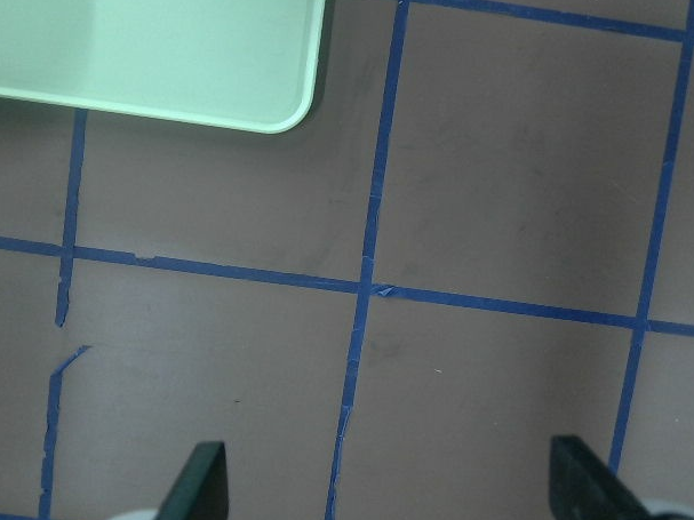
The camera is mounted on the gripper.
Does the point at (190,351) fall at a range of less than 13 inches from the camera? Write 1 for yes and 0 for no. 0
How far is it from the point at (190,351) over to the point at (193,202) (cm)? About 12.6 centimetres.
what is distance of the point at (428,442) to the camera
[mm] About 468 millimetres from the camera.
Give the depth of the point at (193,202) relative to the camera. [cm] About 43.6 centimetres from the camera.
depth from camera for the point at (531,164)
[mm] Around 440 millimetres.
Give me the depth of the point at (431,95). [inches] Its depth is about 17.0 inches.
